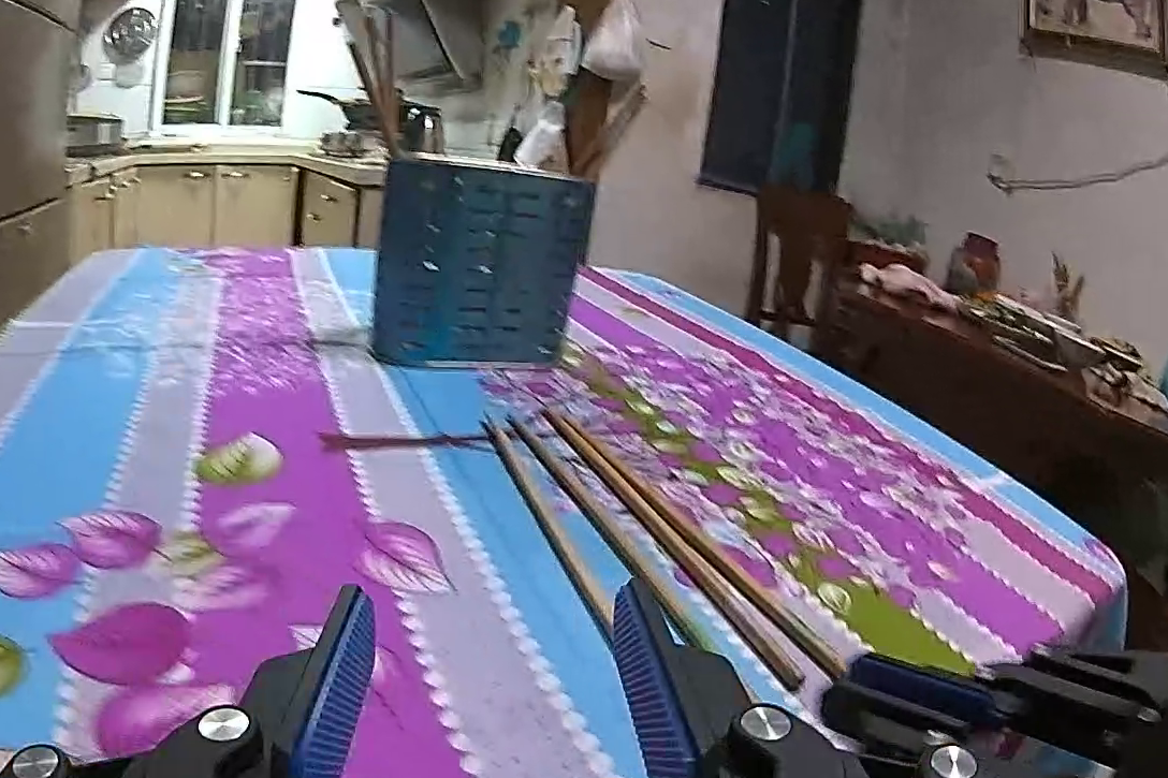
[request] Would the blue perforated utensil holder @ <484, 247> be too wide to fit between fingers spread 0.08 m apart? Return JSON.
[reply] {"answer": true}
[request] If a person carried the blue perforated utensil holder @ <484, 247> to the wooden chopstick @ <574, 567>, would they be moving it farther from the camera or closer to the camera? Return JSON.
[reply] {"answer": "closer"}
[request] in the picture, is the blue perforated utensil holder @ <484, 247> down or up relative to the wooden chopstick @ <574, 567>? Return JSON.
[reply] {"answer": "up"}
